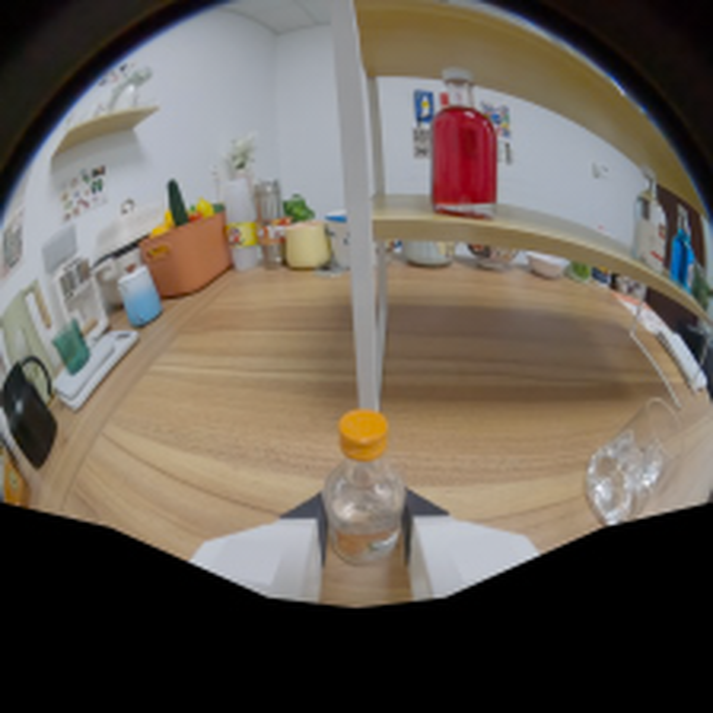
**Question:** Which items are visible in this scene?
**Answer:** The scene contains bottles, shelves, a white post, an orange basket, a yellow pot, a blue and white container, a black jug and a clear glass on a wooden surface.

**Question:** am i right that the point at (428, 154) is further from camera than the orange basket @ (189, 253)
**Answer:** yes

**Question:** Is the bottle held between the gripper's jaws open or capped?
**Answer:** Capped

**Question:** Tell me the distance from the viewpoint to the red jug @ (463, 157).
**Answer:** approximately 10.4 centimetres

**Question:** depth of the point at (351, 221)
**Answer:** approximately 11.8 centimetres

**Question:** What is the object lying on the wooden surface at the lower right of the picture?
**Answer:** A clear glass

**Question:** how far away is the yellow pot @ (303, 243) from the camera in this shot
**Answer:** approximately 51.0 centimetres

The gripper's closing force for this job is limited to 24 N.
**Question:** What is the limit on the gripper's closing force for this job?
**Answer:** The gripper's closing force is limited to 24 N.

